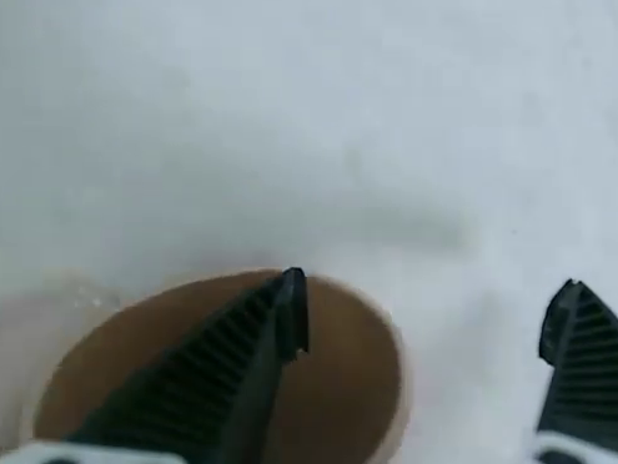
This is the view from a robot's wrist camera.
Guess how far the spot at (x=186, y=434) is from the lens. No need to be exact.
3 in from the camera.
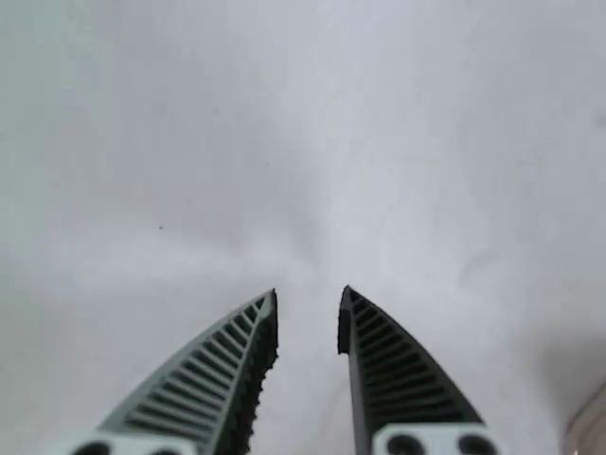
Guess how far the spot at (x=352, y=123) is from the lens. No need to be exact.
5 in from the camera.
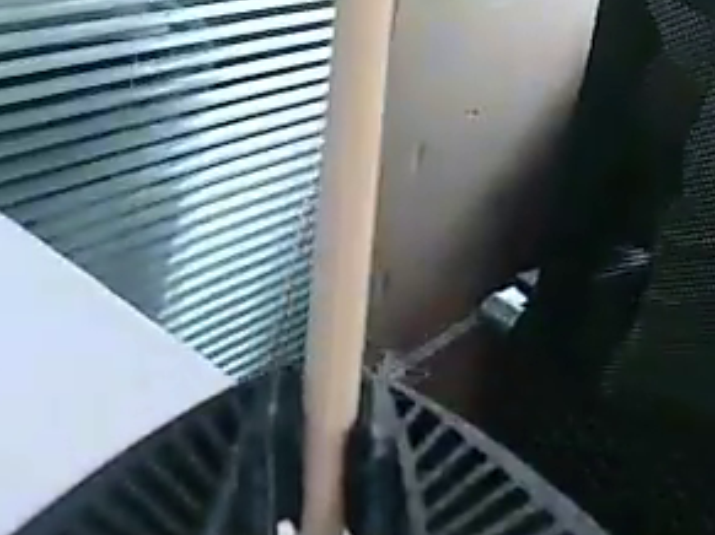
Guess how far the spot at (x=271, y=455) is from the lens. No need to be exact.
5 in from the camera.
